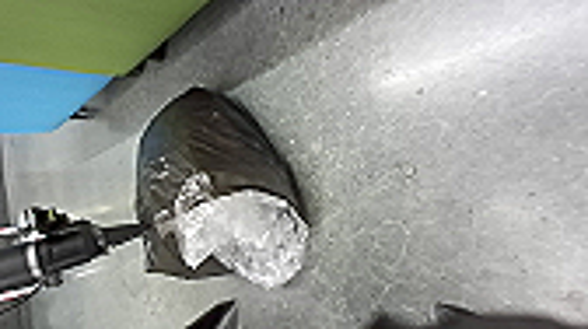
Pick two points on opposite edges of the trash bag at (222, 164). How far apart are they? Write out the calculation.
Physical size ~ 33.5 cm
Opposite edges: (222, 96), (222, 271)
Apparent size = 271 - 96 = 175 px
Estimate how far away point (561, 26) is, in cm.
34.1
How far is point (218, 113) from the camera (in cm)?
54.9
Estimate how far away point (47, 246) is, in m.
0.471
